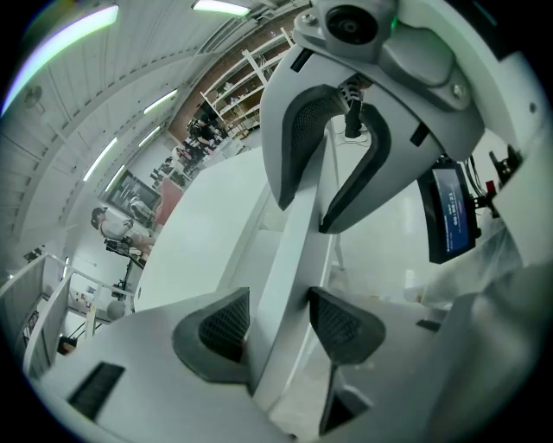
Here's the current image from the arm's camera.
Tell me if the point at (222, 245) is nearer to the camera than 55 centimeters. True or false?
true
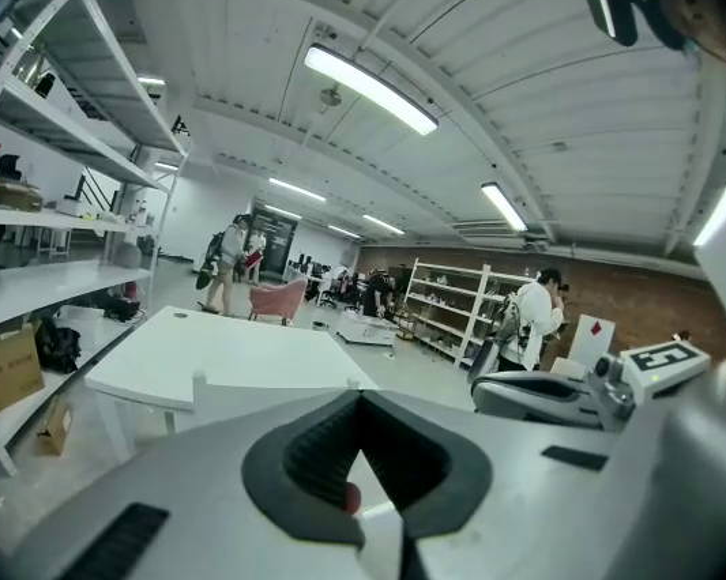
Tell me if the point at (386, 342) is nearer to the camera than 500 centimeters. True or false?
true
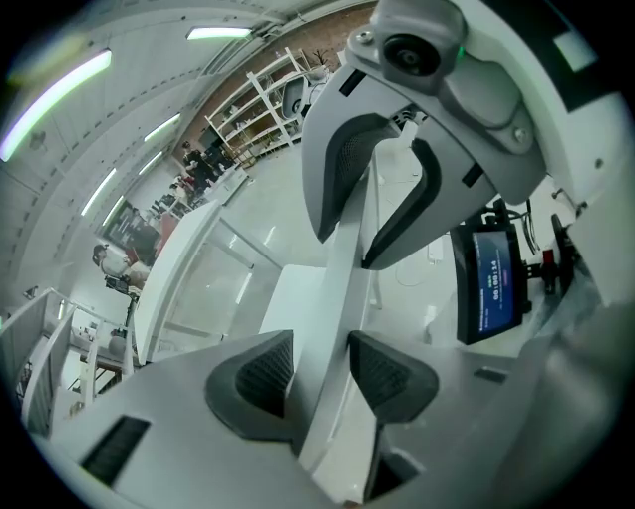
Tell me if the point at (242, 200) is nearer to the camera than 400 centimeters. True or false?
true
